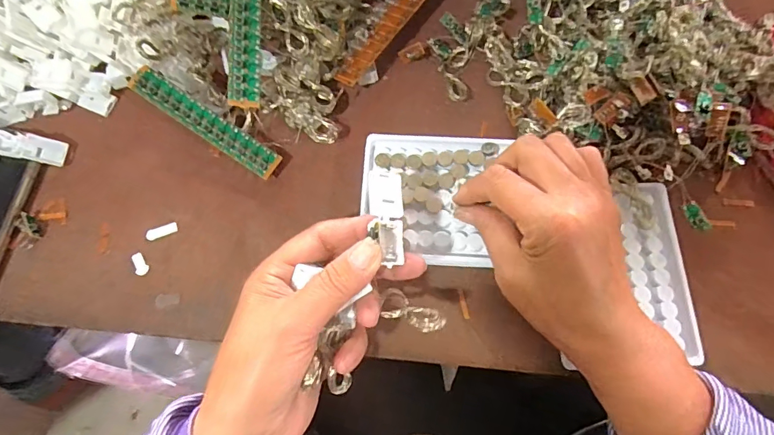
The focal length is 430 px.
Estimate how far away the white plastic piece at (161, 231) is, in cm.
33.1
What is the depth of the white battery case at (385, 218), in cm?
25.1
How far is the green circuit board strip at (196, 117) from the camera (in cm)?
33.3
